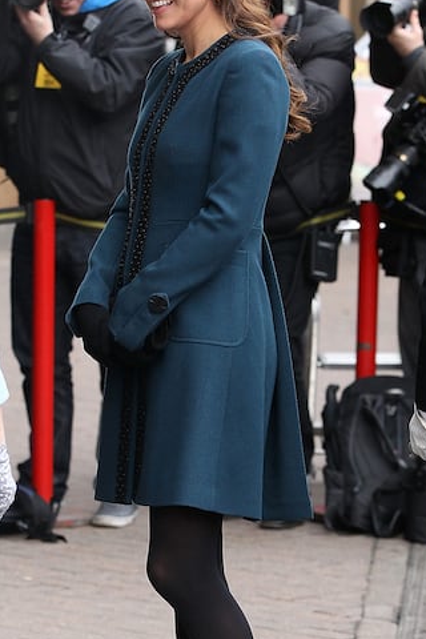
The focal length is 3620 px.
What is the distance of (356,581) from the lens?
40.2 ft

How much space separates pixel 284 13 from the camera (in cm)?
1307

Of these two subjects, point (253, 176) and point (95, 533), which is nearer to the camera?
point (253, 176)

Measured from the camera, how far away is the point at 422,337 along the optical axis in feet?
25.4

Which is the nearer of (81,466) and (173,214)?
(173,214)

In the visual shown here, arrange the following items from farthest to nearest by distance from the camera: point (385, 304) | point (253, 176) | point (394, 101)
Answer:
point (385, 304) > point (394, 101) > point (253, 176)

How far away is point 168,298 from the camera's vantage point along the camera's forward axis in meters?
7.70

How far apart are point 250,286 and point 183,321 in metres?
0.20

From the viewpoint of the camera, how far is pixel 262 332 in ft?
25.9

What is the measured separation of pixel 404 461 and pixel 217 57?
558 centimetres

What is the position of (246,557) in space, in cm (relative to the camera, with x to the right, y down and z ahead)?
(12, 84, 1284)

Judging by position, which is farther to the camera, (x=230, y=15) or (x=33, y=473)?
(x=33, y=473)

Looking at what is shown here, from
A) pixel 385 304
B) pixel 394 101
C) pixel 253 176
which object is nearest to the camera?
pixel 253 176

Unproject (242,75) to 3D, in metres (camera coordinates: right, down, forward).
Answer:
(0.06, -0.52, 7.74)

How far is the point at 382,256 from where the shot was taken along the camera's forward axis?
45.4 feet

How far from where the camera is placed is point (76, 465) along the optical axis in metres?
15.4

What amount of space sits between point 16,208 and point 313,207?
110 cm

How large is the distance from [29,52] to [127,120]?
44 centimetres

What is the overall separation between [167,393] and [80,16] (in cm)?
589

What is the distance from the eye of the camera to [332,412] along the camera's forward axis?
1353 centimetres

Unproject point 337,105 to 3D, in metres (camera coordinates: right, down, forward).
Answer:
(0.46, -0.79, 13.37)

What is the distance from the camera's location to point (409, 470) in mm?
13177

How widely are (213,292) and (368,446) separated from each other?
568 centimetres
